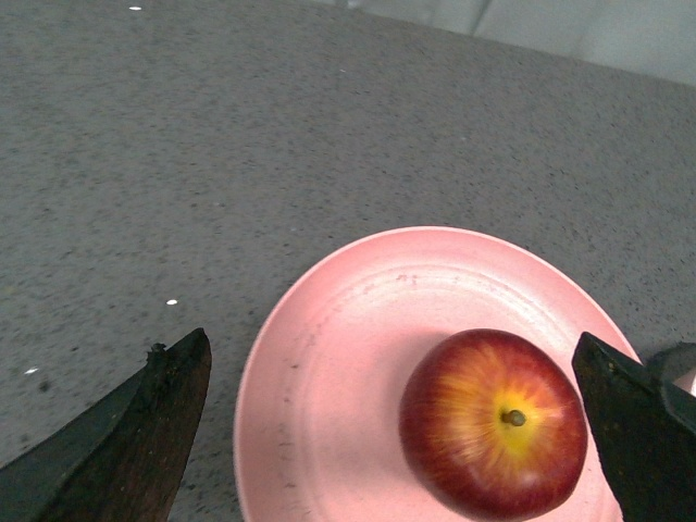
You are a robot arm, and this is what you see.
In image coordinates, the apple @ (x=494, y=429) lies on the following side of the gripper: right.
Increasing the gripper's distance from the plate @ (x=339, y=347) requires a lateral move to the right.
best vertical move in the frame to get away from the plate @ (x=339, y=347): up
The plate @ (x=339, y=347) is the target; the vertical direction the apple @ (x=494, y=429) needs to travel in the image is up.
